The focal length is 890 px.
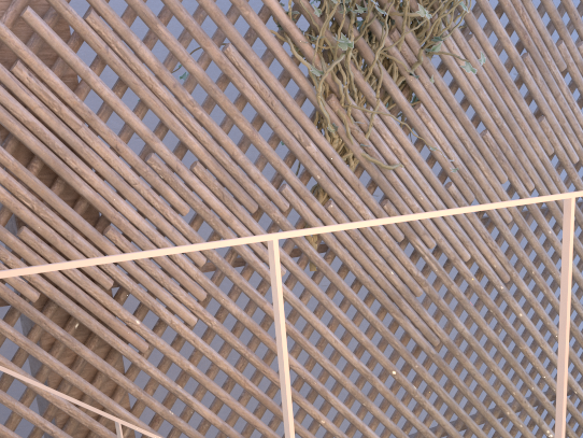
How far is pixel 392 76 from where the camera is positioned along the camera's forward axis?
3.31 m

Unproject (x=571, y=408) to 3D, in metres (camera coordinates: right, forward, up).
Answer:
(1.23, 3.89, -0.79)

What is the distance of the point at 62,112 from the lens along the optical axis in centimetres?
255

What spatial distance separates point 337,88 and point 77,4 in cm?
153

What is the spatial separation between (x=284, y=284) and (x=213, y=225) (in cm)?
32

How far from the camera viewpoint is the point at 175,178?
275 cm

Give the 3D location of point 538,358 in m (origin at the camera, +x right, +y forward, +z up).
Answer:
(1.03, 3.74, -0.55)

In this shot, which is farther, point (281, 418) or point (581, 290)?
point (581, 290)

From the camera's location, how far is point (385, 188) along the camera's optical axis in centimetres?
322

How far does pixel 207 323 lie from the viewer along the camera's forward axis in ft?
9.20

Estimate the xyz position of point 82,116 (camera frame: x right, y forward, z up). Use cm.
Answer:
(-55, 259, 25)

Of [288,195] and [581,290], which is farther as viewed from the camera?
[581,290]

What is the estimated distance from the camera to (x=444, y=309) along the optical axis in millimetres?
3405

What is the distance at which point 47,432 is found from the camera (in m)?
2.48

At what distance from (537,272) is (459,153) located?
62 centimetres

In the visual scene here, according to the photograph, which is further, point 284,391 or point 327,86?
point 327,86

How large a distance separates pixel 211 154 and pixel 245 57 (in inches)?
11.3

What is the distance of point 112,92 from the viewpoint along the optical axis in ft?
8.68

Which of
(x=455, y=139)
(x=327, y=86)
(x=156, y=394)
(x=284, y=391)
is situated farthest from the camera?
(x=156, y=394)

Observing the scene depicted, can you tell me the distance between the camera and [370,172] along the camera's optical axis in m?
3.19

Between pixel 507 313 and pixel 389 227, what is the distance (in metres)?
0.78

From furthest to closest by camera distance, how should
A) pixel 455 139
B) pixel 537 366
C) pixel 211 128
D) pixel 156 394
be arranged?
pixel 156 394 > pixel 537 366 > pixel 455 139 > pixel 211 128

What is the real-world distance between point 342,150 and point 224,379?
1690mm
